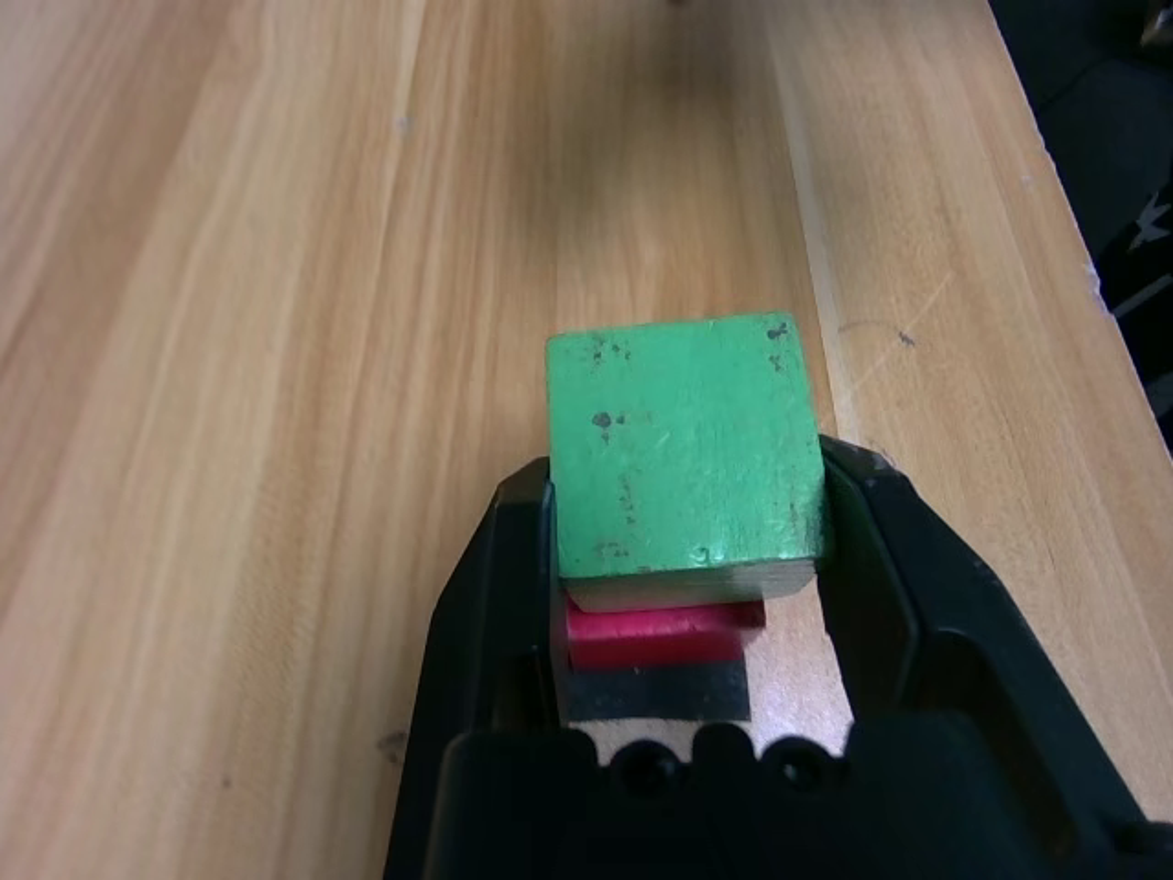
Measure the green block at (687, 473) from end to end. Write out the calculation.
True size: about 4.8 cm
Endpoints: (675, 323), (698, 602)
Apparent size = sqrt((698 - 675)^2 + (602 - 323)^2) = 280 px
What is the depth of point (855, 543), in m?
0.10
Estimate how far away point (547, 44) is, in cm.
28.2
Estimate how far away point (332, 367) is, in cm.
21.6
